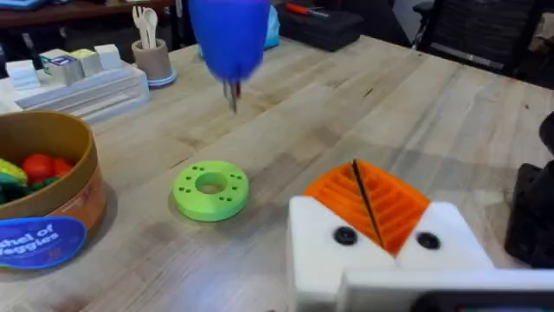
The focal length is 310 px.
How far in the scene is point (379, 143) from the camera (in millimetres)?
500

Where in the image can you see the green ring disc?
[210,188]

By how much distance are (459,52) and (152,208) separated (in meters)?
1.742

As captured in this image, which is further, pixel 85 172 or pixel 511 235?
pixel 511 235

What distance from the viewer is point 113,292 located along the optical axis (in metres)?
0.283

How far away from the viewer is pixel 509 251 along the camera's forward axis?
13.85 inches

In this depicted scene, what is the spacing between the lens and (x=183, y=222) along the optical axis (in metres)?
0.350

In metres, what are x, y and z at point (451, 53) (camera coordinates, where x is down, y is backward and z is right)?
(-0.545, -1.624, 0.911)

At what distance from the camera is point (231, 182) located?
378 millimetres

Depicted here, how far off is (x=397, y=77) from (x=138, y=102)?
1.779 ft

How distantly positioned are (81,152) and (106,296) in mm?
153

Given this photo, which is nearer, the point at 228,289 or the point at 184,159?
the point at 228,289

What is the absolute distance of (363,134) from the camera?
516mm

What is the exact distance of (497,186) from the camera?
44.2 centimetres

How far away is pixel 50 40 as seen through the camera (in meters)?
1.255

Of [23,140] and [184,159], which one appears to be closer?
[23,140]

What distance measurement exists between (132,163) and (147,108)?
0.141 m

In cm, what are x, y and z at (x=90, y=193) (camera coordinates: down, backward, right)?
(3.2, -29.1, -17.0)
